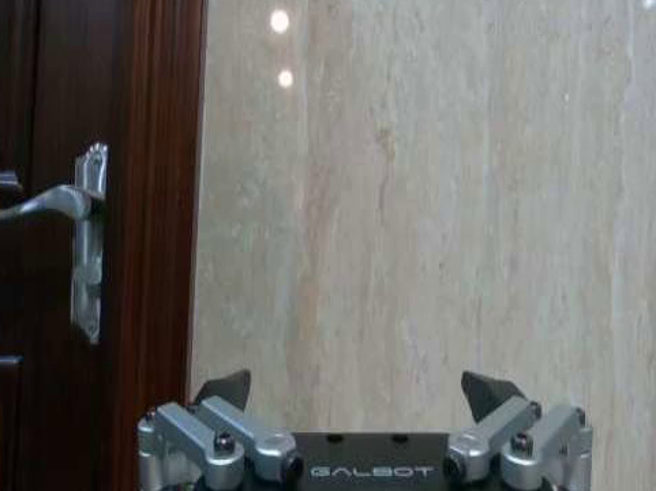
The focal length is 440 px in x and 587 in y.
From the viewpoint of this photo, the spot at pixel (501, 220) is 38.0 cm away.
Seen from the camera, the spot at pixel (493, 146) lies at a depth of 37.8 cm.
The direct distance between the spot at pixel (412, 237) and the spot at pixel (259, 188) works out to 13.3 cm.
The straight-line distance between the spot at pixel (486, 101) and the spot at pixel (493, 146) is 3.0 cm.
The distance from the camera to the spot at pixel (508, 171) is 37.9 cm.
